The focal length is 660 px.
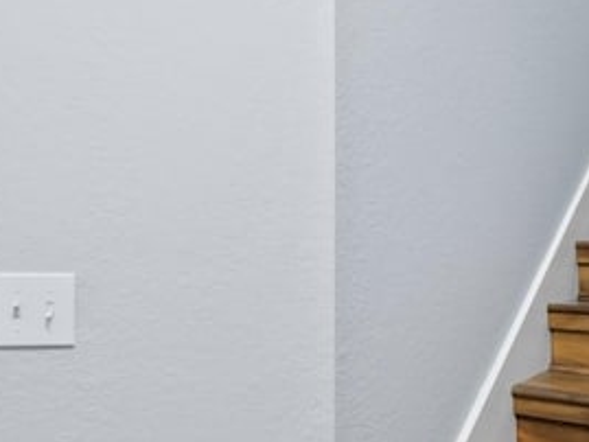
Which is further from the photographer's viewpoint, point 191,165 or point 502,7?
point 502,7

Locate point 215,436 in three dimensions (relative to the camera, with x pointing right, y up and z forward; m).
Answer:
(-0.12, -0.33, 1.02)

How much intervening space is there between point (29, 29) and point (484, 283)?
1044mm

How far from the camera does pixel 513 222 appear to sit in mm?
1643

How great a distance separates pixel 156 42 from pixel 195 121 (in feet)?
0.41

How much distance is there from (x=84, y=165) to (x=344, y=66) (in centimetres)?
44

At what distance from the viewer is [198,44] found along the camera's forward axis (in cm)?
105

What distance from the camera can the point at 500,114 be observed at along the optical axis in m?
1.61

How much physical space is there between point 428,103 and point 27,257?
0.80 metres

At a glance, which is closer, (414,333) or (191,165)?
(191,165)

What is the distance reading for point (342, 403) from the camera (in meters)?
1.07

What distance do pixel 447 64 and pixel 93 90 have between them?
2.49 ft

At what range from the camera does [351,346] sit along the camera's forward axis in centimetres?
110

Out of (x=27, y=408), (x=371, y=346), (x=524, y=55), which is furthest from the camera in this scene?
(x=524, y=55)

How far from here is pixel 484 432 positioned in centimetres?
142

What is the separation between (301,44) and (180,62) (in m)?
0.19

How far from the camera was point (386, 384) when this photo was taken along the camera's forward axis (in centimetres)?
117

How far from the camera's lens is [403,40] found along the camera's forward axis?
128 centimetres

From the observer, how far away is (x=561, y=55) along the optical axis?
6.45 ft

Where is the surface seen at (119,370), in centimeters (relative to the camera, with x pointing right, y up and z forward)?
(-24, -22, 97)

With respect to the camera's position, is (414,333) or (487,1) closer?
(414,333)

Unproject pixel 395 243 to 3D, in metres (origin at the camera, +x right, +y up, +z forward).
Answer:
(0.19, -0.04, 1.22)

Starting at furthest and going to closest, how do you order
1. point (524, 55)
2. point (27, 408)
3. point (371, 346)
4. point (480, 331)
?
point (524, 55) > point (480, 331) > point (371, 346) > point (27, 408)
